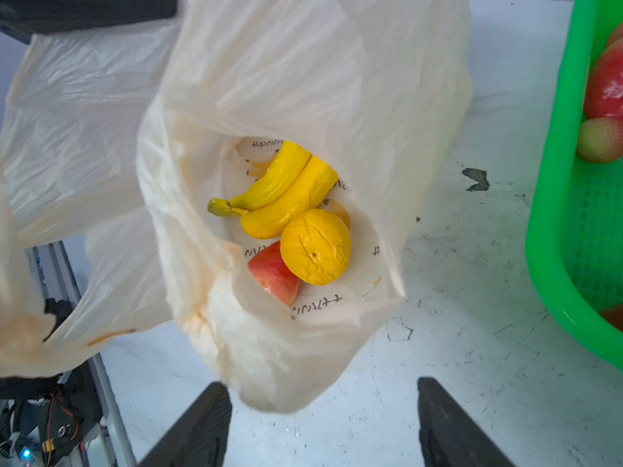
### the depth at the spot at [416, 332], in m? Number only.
0.255

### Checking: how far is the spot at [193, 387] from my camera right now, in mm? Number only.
308

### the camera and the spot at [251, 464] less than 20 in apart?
Yep.

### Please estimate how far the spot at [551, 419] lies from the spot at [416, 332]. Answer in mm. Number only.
102

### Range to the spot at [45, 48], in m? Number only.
0.141

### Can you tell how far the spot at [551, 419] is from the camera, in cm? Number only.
20.0

